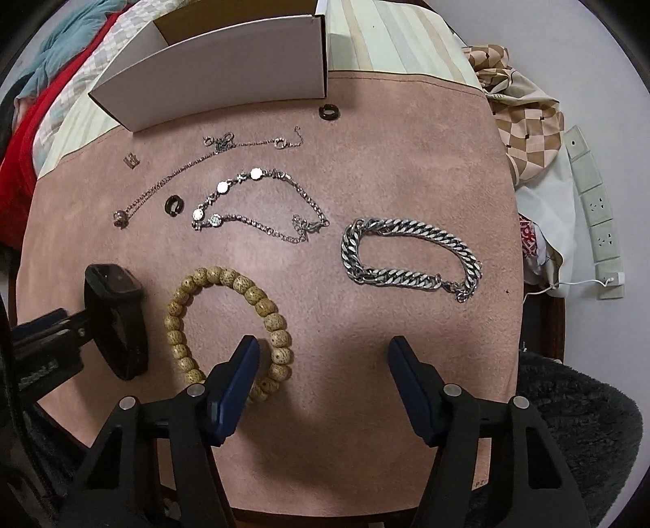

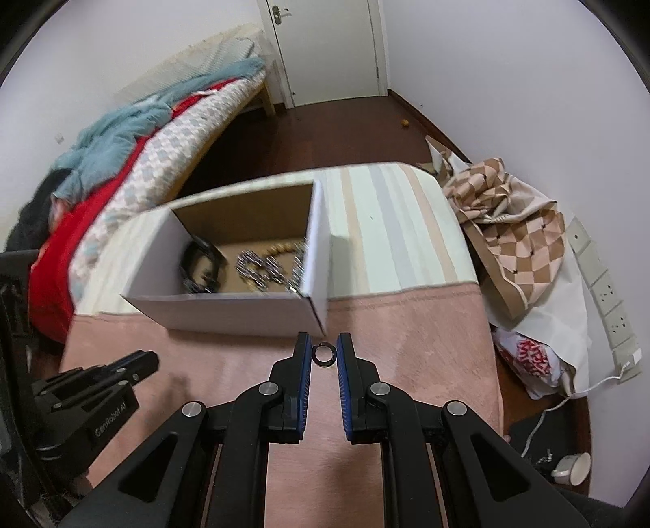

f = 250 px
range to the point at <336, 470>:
0.141 meters
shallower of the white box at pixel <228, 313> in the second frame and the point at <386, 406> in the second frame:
the point at <386, 406> in the second frame
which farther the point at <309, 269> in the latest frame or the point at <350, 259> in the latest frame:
the point at <350, 259> in the latest frame
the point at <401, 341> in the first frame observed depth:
0.106 meters
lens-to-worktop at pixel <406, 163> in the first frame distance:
0.136 meters
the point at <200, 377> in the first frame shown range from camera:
0.122 meters
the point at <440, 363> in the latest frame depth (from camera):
0.174 meters
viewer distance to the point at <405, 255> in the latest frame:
0.237 meters
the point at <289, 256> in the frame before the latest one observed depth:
0.132 meters
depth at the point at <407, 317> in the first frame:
0.126 meters
